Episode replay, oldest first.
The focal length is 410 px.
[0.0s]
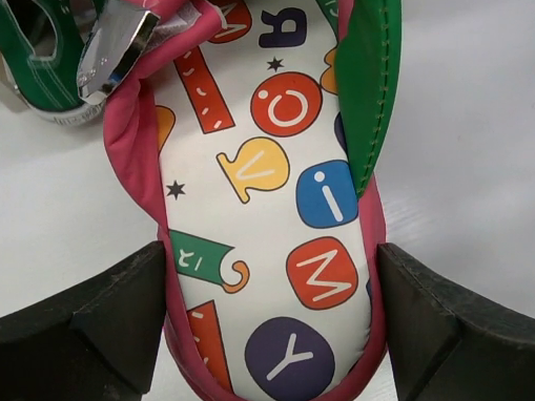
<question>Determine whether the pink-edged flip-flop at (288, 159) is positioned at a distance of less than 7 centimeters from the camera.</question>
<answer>No</answer>
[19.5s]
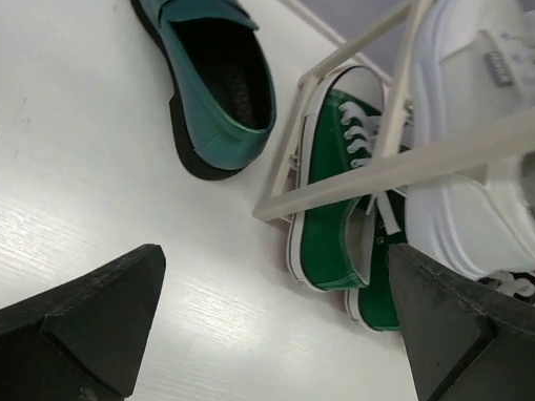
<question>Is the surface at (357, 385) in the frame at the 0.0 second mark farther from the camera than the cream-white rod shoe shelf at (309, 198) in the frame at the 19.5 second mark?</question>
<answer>No</answer>
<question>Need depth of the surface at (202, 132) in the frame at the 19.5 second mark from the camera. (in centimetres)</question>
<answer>35.6</answer>
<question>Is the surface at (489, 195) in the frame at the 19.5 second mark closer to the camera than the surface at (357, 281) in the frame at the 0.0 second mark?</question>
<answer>No</answer>
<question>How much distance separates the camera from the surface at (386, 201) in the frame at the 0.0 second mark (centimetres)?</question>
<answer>38.2</answer>
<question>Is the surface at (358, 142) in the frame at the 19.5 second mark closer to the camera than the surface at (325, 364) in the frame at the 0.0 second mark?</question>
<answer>No</answer>
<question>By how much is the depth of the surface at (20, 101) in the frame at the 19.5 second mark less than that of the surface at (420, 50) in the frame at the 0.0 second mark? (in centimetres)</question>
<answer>8.2</answer>
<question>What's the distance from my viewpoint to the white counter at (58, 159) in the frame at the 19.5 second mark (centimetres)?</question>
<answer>35.7</answer>
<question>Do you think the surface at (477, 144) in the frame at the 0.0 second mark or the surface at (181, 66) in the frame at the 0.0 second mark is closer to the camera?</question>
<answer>surface at (181, 66) in the frame at the 0.0 second mark</answer>
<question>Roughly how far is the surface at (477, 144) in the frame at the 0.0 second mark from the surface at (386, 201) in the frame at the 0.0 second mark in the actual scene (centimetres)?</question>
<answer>11.4</answer>
